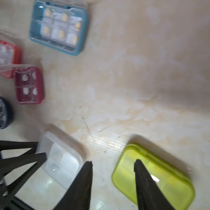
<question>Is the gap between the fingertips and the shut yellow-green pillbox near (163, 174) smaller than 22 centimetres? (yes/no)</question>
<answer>yes</answer>
